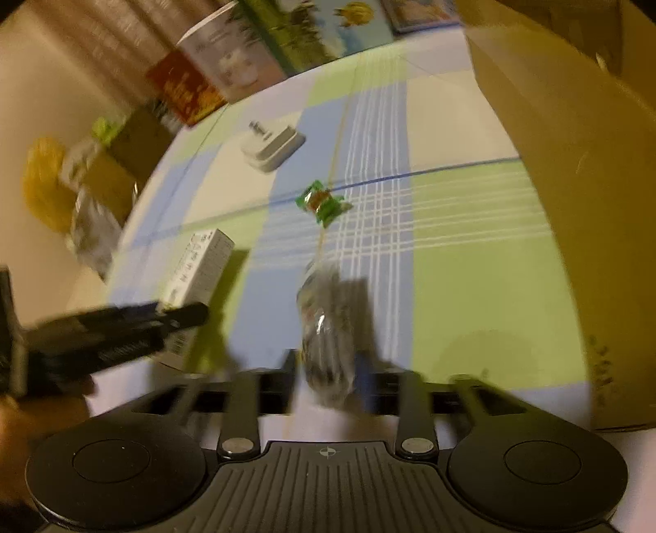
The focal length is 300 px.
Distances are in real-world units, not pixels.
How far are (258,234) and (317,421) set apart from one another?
0.588ft

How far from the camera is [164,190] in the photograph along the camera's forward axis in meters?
0.456

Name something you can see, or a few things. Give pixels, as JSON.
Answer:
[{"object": "clear crinkly packet", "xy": [323, 328]}]

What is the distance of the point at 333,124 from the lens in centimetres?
32.1

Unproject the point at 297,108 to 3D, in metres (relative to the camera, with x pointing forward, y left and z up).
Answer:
(0.381, 0.041, 0.247)

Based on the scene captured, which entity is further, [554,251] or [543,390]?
[554,251]

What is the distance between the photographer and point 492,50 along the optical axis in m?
0.143

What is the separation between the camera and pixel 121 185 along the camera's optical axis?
3.198ft

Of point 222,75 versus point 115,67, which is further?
point 115,67

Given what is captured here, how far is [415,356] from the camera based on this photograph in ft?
0.559

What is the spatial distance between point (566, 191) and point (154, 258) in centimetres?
42.7

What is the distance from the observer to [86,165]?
1.064 m

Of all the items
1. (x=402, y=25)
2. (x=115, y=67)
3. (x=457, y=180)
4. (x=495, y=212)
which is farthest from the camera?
(x=115, y=67)

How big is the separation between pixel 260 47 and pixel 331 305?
1.619 feet

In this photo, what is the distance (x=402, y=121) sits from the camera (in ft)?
0.899

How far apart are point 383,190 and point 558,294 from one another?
0.156 metres

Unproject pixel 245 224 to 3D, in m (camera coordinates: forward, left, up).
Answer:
(0.300, 0.082, 0.060)

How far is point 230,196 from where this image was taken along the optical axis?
34.0 centimetres
